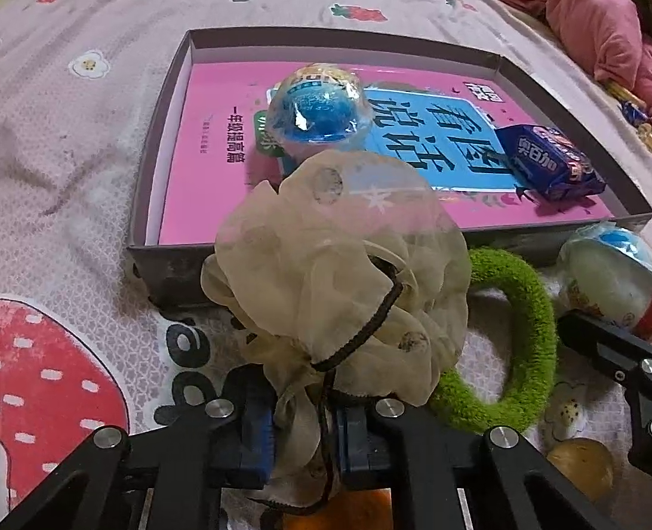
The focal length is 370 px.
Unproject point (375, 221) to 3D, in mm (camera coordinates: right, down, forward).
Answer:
(12, -10, 87)

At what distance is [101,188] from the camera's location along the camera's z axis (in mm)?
167

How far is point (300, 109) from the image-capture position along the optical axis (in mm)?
152

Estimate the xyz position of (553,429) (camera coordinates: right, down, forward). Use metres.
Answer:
(0.104, 0.076, 0.132)

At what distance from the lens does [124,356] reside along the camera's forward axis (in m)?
0.12

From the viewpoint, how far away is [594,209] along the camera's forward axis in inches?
8.15

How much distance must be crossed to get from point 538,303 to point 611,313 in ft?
0.11

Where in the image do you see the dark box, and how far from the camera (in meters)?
(159, 250), 0.111 meters

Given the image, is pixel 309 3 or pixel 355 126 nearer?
pixel 355 126

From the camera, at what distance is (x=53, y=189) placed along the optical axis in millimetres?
162

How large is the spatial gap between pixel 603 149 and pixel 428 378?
0.823 ft

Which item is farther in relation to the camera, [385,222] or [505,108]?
[505,108]

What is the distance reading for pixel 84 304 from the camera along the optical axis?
12.4cm

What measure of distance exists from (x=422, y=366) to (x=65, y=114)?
25.4 cm

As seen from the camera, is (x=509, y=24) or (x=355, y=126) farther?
(x=509, y=24)

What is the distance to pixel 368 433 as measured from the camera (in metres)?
0.07

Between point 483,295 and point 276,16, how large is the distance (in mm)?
353

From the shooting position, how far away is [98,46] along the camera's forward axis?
0.24 meters

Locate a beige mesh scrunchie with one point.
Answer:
(345, 285)
